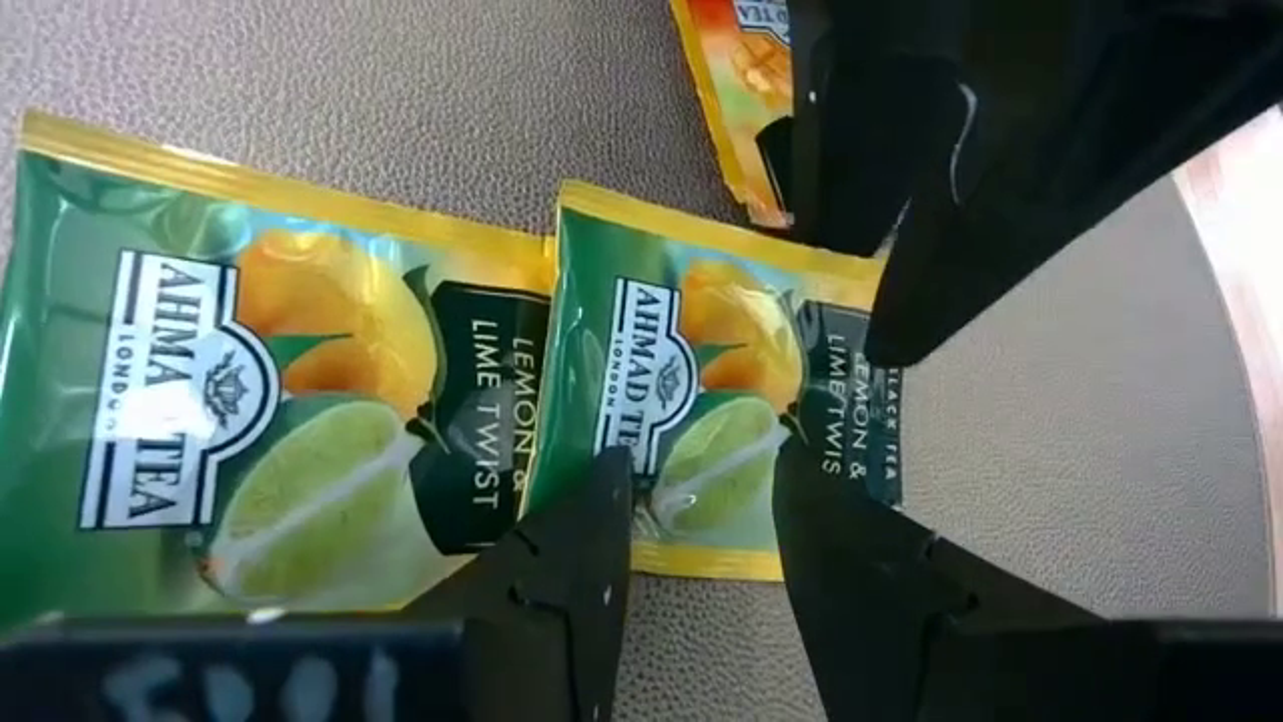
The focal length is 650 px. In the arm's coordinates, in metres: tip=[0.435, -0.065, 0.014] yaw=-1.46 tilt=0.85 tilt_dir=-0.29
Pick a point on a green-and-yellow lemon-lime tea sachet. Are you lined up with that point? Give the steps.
Green-and-yellow lemon-lime tea sachet: at (702, 382)
Going straight down, the gripper lands at: (707, 480)
Offset right in the picture ≈ -0.003 m
Offset up in the picture ≈ 0.014 m
Picture right, in the arm's axes = (cos(yaw), sin(yaw)) = (cos(-1.46), sin(-1.46)) = (0.111, -0.994)
Picture up, in the arm's axes = (-sin(yaw), cos(yaw)) = (0.994, 0.111)
Move = offset right · picture right + offset up · picture up = -0.003 · (0.111, -0.994) + 0.014 · (0.994, 0.111) = (0.014, 0.005) m
Target = tip + move = (0.435, -0.065) + (0.014, 0.005) = (0.449, -0.060) m
Length of the move = √(0.014² + 0.005²) = 0.015 m
Lined up (within 0.02 m)? 0.015 < 0.02, so yes
